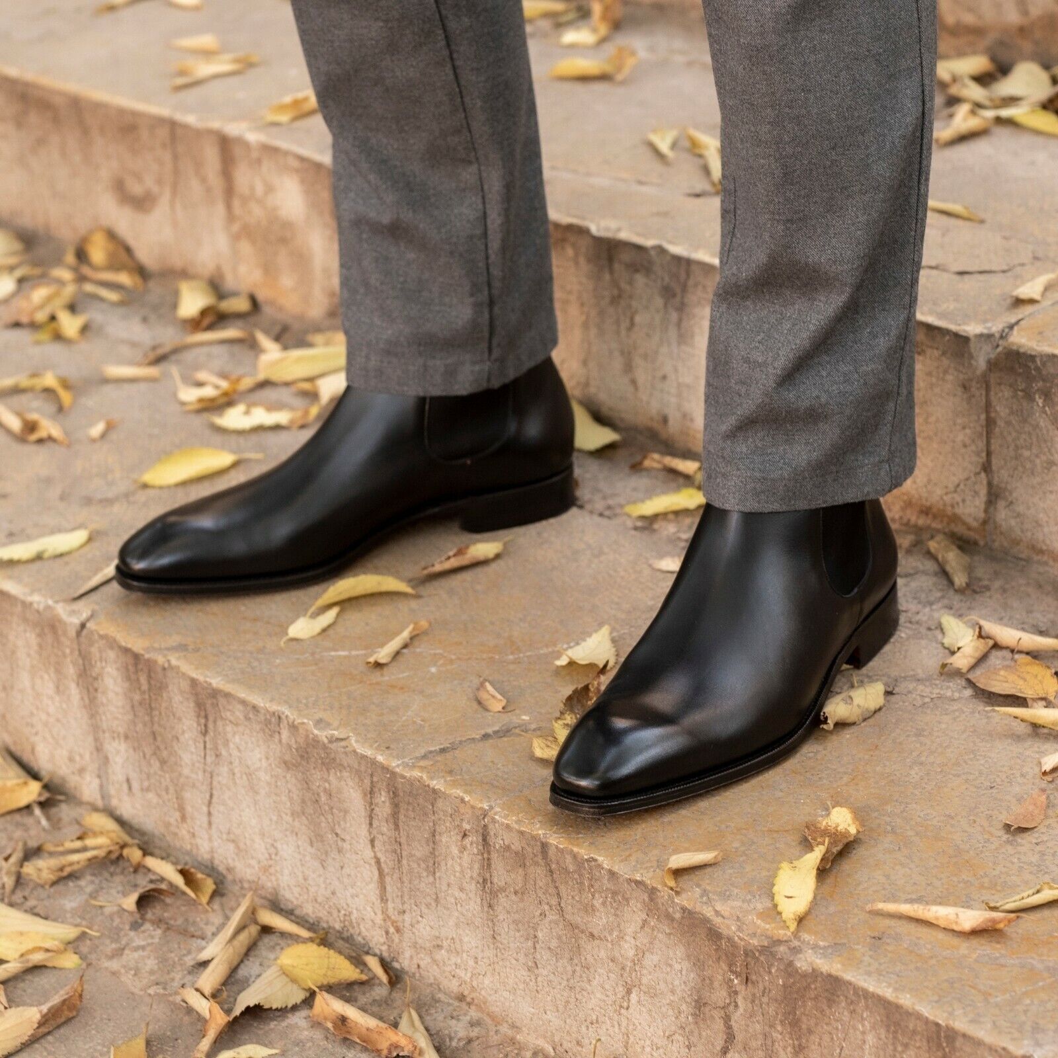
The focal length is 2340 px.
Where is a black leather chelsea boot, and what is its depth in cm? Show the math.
Pixel: (368, 487)
Edges: (118, 572), (571, 420)
Size in pixels = √((571 − 118)² + (572 − 420)²) = 478 px
Actual size ≈ 28.3 cm
Distance from the camera = focal length × actual size ÷ size in pixels = 2340 × 28.3 ÷ 478 = 138.5 cm
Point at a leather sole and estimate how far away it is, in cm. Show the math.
Pixel: (465, 511)
Edges: (125, 587), (572, 492)
Size in pixels = √((572 − 125)² + (587 − 492)²) = 457 px
Actual size ≈ 28.1 cm
Distance from the camera = focal length × actual size ÷ size in pixels = 2340 × 28.1 ÷ 457 = 143.9 cm
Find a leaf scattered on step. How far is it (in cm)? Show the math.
Pixel: (947, 916)
Edges: (867, 907), (1014, 920)
Size in pixels = √((1014 − 867)² + (920 − 907)²) = 148 px
Actual size ≈ 6.9 cm
Distance from the camera = focal length × actual size ÷ size in pixels = 2340 × 6.9 ÷ 148 = 109.1 cm
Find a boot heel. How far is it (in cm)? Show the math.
Pixel: (520, 505)
Edges: (459, 523), (572, 489)
Size in pixels = √((572 − 459)² + (523 − 489)²) = 118 px
Actual size ≈ 7.3 cm
Distance from the camera = focal length × actual size ÷ size in pixels = 2340 × 7.3 ÷ 118 = 144.8 cm
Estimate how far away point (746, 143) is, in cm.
113.2
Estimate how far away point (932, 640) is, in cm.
130.5
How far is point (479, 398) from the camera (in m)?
1.402
